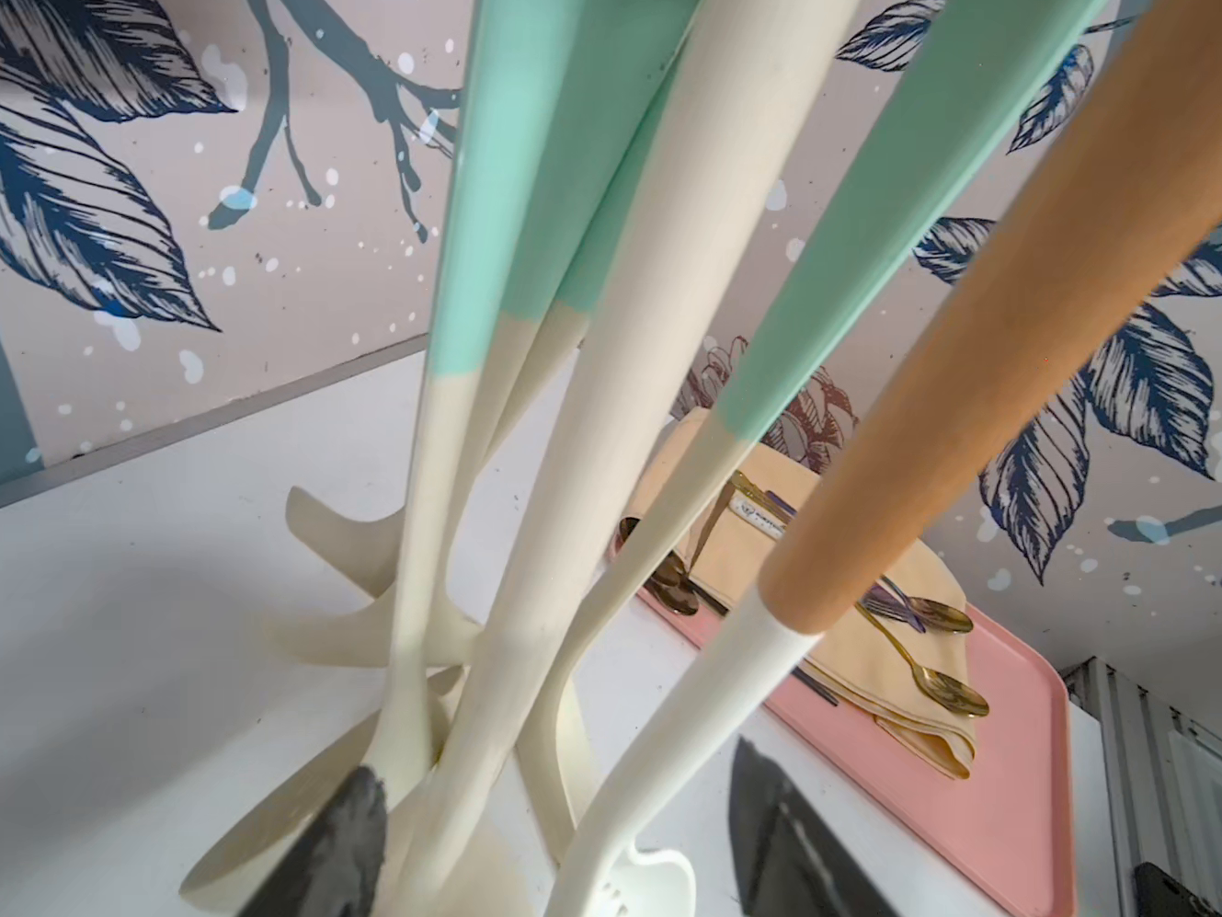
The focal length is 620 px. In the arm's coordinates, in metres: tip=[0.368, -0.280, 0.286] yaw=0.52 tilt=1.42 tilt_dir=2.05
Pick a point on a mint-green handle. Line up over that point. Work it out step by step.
Mint-green handle: pixel (945, 141)
Going straight down, the gripper lands: below the picture
Gap right in the picture: about 0.035 m
Gap up in the picture: about 0.054 m
Picture right, in the arm's axes = (cos(yaw), sin(yaw)) = (cos(0.52), sin(0.52)) = (0.868, 0.497)
Picture up, in the arm's axes = (-sin(yaw), cos(yaw)) = (-0.497, 0.868)
Move = gap right * picture right + gap up * picture up = 0.035 * (0.868, 0.497) + 0.054 * (-0.497, 0.868) = (0.004, 0.064) m
Target = tip + move = (0.368, -0.280) + (0.004, 0.064) = (0.372, -0.216) m
Length of the move = sqrt(0.004^2 + 0.064^2) = 0.064 m
Lined up to begin with (within 0.02 m)? 0.064 >= 0.02, so no
